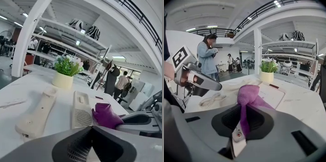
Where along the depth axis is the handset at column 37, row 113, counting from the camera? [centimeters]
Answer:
Around 15.7 cm.
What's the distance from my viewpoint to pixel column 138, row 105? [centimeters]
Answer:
It's roughly 253.8 cm from the lens.
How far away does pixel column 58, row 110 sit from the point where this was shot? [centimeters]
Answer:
The camera is 22.2 cm from pixel column 58, row 110.
